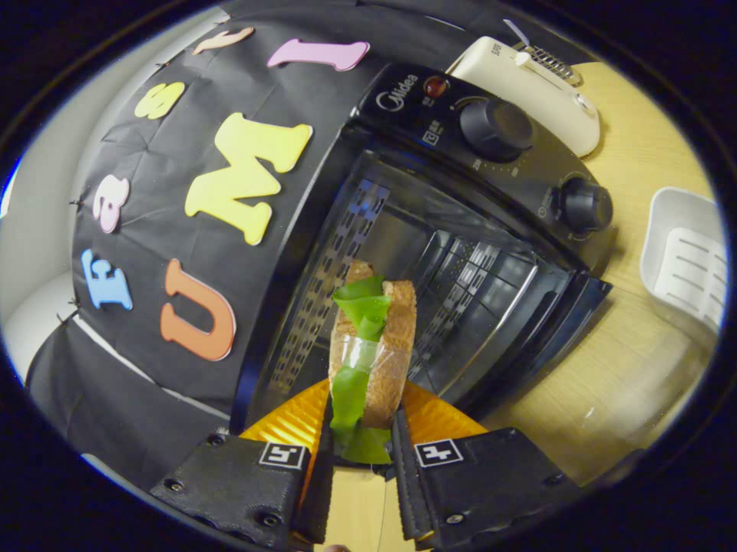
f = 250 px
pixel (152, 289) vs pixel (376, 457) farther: pixel (152, 289)
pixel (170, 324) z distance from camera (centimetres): 54.6
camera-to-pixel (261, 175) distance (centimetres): 50.2
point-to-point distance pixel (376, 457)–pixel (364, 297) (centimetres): 9.2
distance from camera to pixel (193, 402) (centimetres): 54.1
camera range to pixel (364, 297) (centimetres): 10.6
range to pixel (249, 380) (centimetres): 13.9
